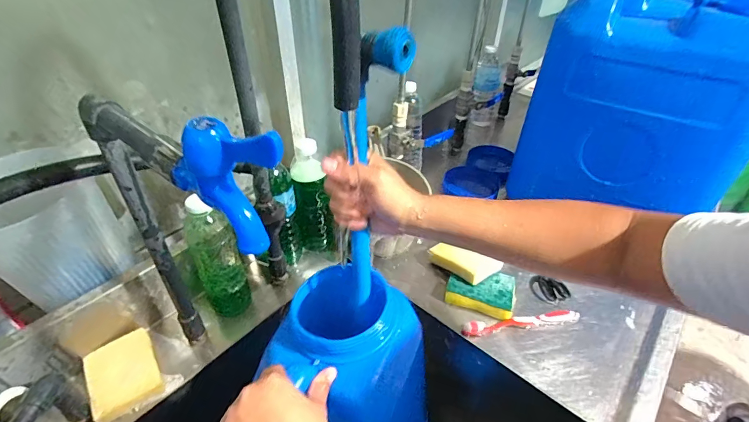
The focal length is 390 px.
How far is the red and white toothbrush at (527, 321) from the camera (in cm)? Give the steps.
Edge pixels: (461, 330), (580, 315)
True span across the view ≈ 18.3 cm
Span in the image = √((580 − 461)² + (330 − 315)²) = 120 px
Distance = focal length × true span ÷ span in the image = 390 × 18.3 ÷ 120 = 59.5 cm
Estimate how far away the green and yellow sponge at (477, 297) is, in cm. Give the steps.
Edge pixels: (445, 287), (514, 299)
True span across the view ≈ 11.2 cm
Span in the image = √((514 − 445)² + (299 − 287)²) = 70 px
Distance = focal length × true span ÷ span in the image = 390 × 11.2 ÷ 70 = 62.4 cm
